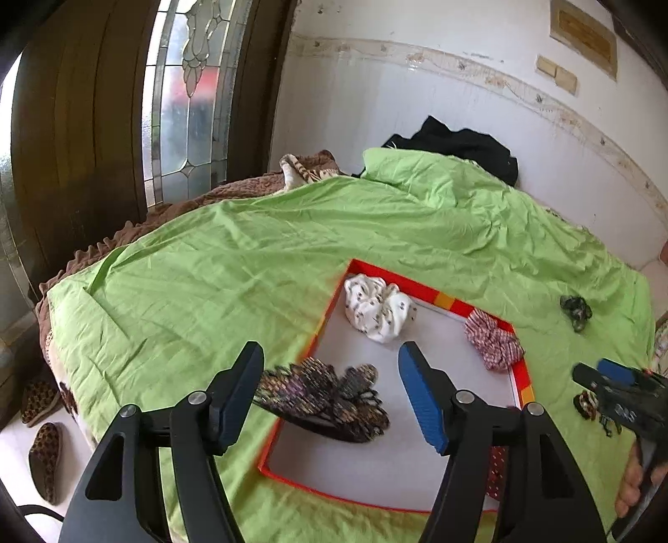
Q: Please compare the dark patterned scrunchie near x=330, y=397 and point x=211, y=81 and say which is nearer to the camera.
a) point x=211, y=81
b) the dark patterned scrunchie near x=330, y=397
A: b
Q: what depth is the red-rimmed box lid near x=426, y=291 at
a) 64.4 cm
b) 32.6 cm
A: b
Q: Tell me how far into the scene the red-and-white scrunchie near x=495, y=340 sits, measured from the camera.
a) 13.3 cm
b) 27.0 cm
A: b
